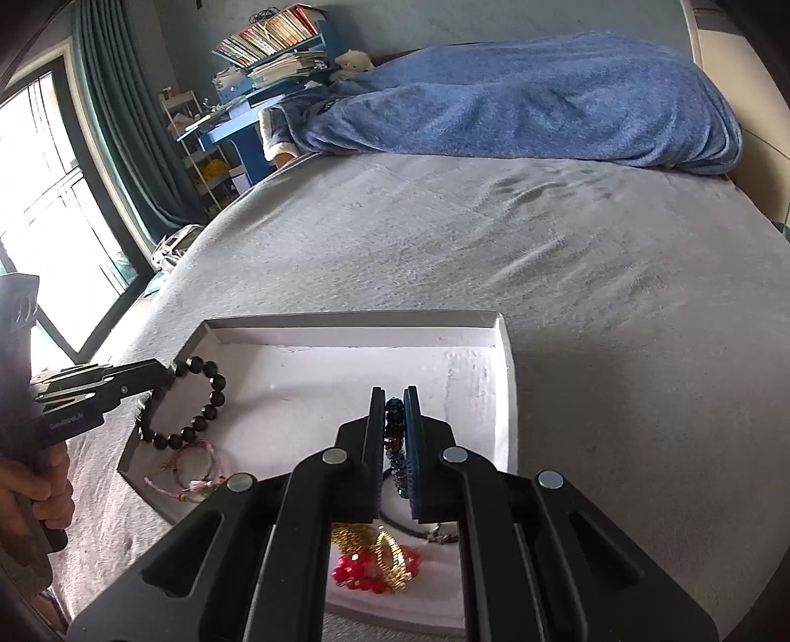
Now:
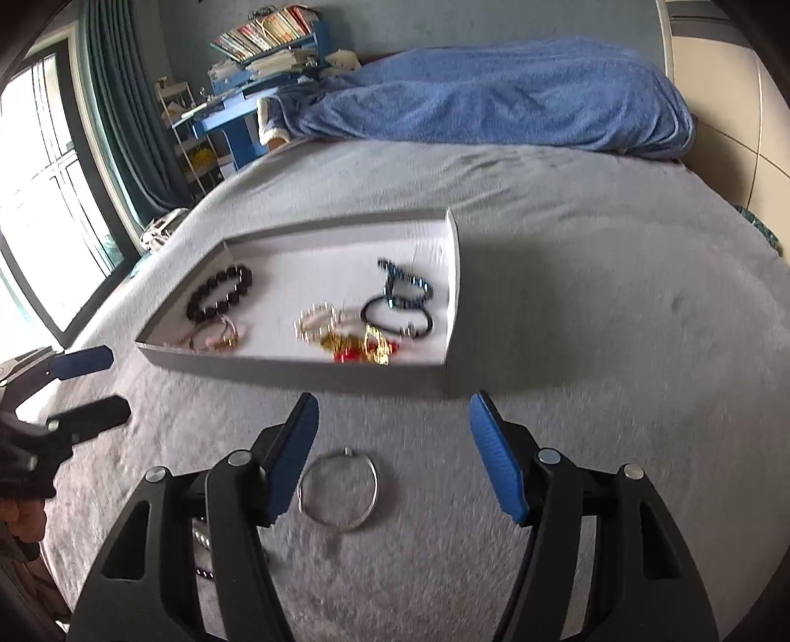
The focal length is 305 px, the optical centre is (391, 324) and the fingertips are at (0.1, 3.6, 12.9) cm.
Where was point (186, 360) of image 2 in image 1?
[169, 505]
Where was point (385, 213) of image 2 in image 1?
[410, 311]
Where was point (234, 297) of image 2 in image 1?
[218, 414]
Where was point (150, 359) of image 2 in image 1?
[133, 487]
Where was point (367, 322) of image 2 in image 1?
[380, 517]
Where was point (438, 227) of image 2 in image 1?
[483, 335]
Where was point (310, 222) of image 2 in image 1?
[307, 313]
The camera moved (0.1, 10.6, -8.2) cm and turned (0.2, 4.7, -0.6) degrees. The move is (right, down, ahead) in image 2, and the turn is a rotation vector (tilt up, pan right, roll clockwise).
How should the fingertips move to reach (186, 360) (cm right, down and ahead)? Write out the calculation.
Match in image 1: (169, 505)
Lens distortion: too large to triangulate
Depth by eye ≈ 20.8 cm
Right of the camera ≈ -16.8 cm
Down from the camera ≈ 3.0 cm
Offset = (right, down, depth) - fingertips = (-16.8, 3.0, 20.8) - (0.1, 3.6, 12.9) = (-16.9, -0.6, 7.9) cm
Between the fingers? no
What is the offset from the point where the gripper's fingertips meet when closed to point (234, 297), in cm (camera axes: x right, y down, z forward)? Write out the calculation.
Match in image 1: (218, 414)
Lens distortion: too large to triangulate
Depth by eye ≈ 28.9 cm
Right of the camera ≈ -16.5 cm
Down from the camera ≈ -2.9 cm
Offset = (right, down, depth) - fingertips = (-16.5, -2.9, 28.9) - (0.1, 3.6, 12.9) = (-16.6, -6.5, 16.0) cm
Between the fingers? no
